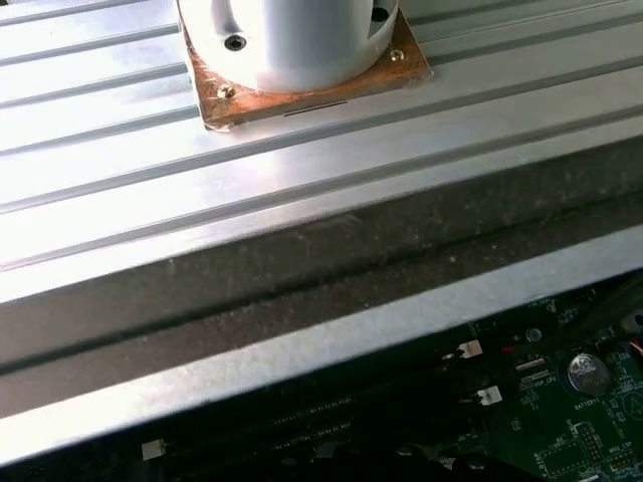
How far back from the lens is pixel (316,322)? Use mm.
50 millimetres.
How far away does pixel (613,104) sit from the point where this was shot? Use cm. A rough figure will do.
28 centimetres.
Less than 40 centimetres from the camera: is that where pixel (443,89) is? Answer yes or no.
Yes.
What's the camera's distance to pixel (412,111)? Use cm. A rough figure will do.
27 centimetres.
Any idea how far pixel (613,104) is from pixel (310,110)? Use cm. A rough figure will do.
21 centimetres.
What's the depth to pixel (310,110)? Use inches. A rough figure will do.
11 inches.
